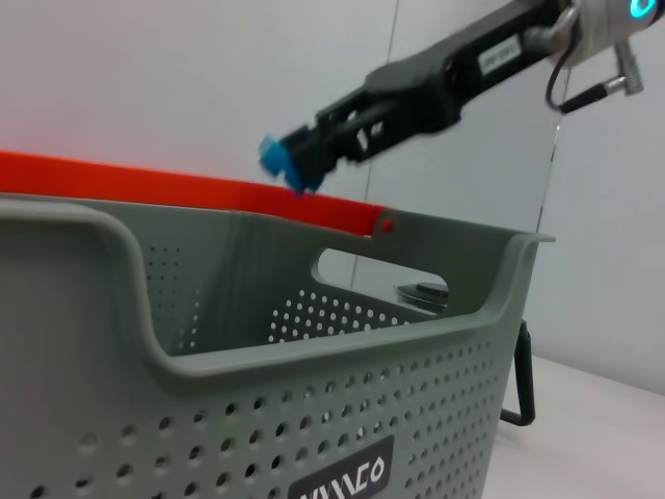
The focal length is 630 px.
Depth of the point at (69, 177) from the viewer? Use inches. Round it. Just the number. 15
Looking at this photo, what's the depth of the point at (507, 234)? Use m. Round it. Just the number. 0.37
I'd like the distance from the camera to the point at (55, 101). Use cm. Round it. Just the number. 39
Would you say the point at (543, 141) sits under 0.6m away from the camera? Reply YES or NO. NO
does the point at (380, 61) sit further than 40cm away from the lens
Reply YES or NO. YES
